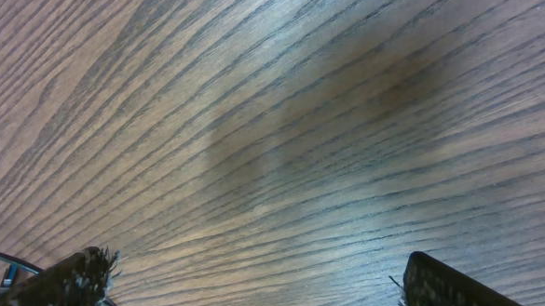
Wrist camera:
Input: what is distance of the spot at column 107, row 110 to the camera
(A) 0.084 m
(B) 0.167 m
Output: B
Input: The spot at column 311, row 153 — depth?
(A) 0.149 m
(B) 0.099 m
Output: A
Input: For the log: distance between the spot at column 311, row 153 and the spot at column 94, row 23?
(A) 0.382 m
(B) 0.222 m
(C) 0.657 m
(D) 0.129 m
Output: D
